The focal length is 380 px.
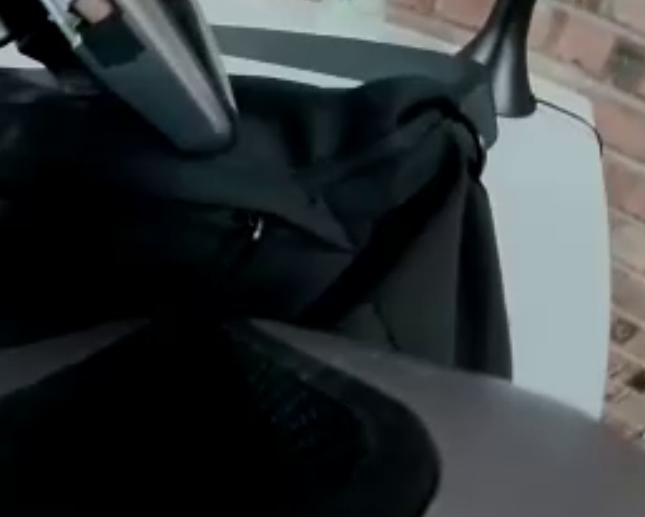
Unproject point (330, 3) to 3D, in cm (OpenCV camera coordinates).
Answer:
(2.0, -23.2, 30.8)

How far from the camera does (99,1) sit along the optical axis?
0.09m

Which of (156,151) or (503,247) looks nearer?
(156,151)

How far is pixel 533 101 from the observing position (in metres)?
0.32

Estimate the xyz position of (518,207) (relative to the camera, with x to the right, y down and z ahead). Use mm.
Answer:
(121, -26, 238)

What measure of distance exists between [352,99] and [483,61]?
0.20 m

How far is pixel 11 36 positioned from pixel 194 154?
9.8 cm

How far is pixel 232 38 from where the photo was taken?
0.29 m

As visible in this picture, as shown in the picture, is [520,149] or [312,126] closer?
[312,126]

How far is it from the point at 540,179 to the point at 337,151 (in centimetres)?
17.1

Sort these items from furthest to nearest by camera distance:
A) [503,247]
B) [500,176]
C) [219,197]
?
[500,176]
[503,247]
[219,197]

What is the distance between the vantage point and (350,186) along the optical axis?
16.4cm

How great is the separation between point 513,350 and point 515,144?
0.17 metres

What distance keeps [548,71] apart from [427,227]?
0.36 meters

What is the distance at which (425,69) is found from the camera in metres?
0.29

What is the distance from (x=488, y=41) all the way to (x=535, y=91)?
9.4 centimetres

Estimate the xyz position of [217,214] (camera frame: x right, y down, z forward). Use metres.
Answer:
(-0.036, -0.014, 0.130)

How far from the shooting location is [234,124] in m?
0.15

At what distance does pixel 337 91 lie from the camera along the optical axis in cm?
17.6

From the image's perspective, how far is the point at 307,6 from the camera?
41.5 cm

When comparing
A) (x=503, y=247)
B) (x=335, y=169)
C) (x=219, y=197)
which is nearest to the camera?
(x=219, y=197)

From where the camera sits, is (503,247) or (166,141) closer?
(166,141)

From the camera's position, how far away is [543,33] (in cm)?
35.4
